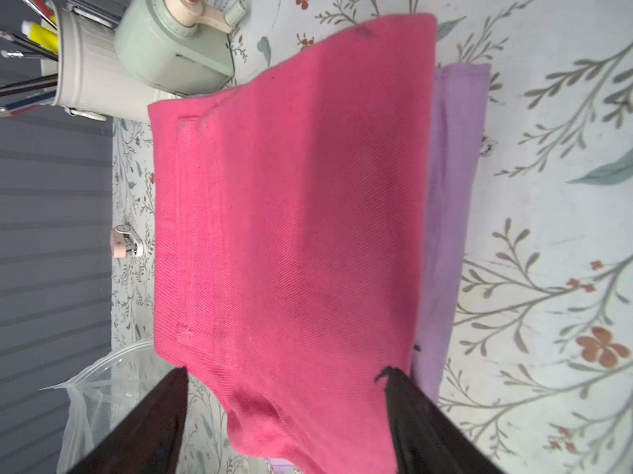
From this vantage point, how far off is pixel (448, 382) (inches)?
7.0

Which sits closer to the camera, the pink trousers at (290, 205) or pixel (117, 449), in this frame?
pixel (117, 449)

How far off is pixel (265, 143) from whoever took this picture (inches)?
6.3

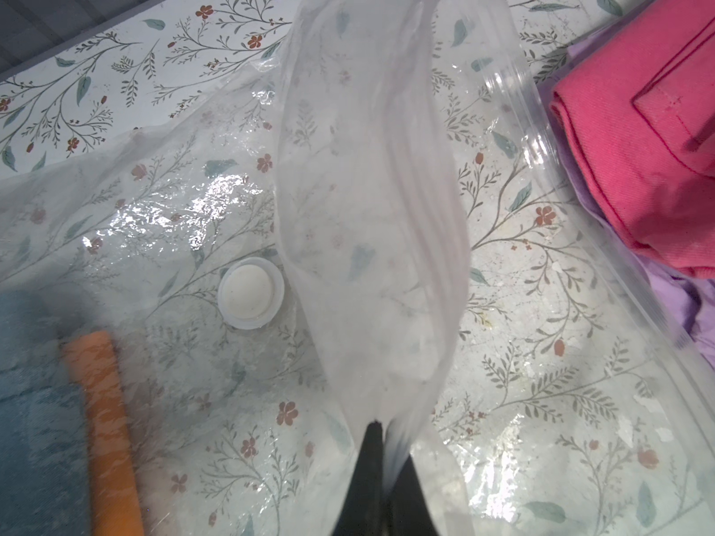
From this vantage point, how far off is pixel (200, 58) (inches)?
12.7

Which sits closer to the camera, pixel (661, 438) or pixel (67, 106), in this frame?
pixel (661, 438)

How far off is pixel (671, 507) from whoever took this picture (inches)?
6.8

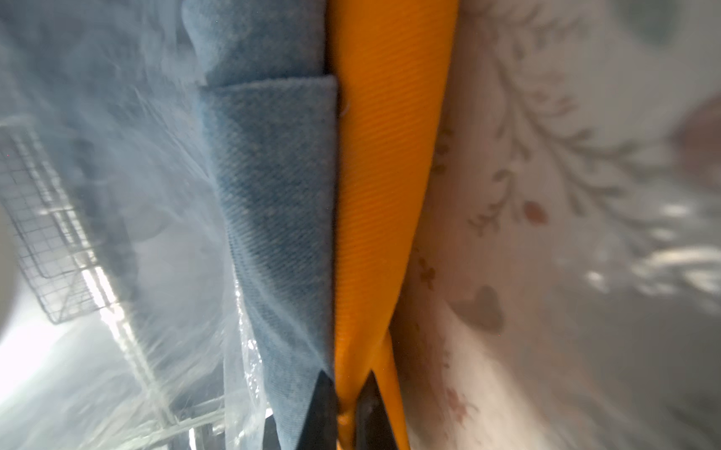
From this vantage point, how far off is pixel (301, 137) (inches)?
2.7

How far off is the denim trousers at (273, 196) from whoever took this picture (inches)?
2.7

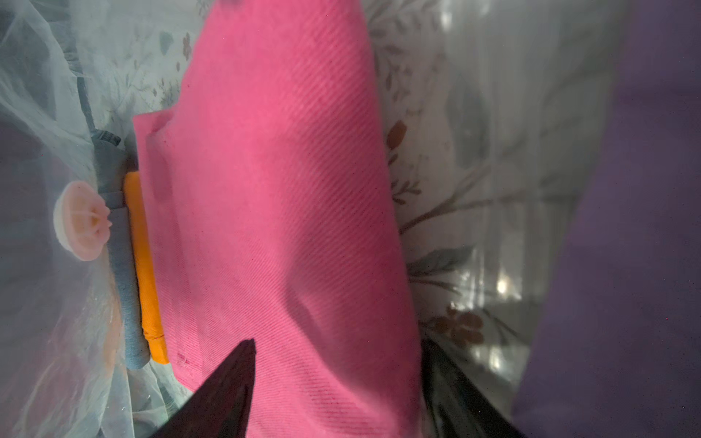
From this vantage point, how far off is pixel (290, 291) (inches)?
4.1

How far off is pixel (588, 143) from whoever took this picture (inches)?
2.3

